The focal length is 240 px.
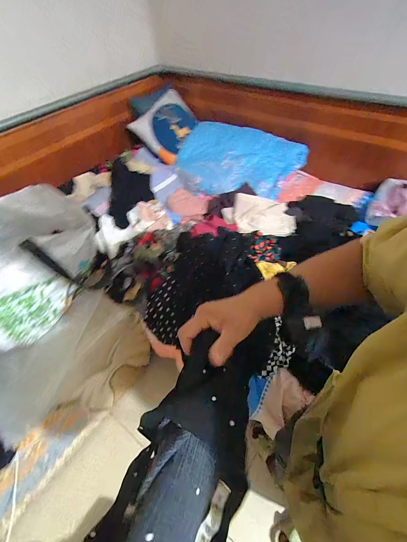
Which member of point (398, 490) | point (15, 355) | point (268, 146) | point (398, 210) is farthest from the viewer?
point (268, 146)

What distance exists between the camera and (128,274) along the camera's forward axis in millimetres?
892

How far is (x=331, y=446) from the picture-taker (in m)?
0.268

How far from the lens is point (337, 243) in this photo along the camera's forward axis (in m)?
1.033

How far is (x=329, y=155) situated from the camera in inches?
47.09

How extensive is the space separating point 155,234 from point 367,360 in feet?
2.922

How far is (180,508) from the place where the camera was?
200 millimetres

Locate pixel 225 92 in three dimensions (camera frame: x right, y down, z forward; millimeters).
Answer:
(113, -906, 1239)

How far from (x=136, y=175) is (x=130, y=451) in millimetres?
1263

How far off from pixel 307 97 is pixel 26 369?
147.5 cm

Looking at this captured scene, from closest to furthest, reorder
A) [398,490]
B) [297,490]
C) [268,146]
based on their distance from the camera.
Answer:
[398,490]
[297,490]
[268,146]

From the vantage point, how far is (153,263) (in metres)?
0.899

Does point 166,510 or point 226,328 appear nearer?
point 166,510

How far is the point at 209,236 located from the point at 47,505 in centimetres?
117.2

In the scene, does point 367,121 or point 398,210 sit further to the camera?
point 398,210

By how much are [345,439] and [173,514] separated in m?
0.179

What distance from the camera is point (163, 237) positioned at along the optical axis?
3.231 feet

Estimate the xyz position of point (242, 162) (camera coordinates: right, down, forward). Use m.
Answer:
(0.193, -0.534, 1.203)

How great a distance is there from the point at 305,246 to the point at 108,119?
1.173 meters

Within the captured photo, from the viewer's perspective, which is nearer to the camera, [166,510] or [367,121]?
[166,510]

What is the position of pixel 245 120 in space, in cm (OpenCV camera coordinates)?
(24.7, -88.4, 143.2)

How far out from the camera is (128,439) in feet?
3.473

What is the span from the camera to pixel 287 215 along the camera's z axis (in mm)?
1128
